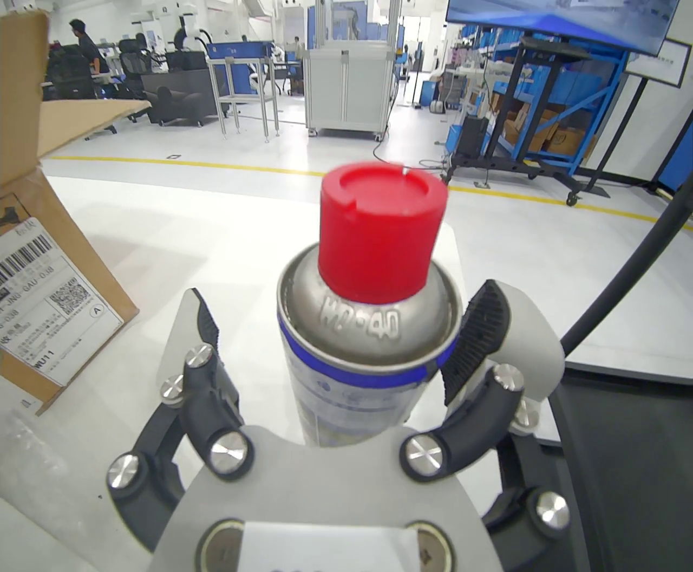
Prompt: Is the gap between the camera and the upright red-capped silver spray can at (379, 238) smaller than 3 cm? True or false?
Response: False

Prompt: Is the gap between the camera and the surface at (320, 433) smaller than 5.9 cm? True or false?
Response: False

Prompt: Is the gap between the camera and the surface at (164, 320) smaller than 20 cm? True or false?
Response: False

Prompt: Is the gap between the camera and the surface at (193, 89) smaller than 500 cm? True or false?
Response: True

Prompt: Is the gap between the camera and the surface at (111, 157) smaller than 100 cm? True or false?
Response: False

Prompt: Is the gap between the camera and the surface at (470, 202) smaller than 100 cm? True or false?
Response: False

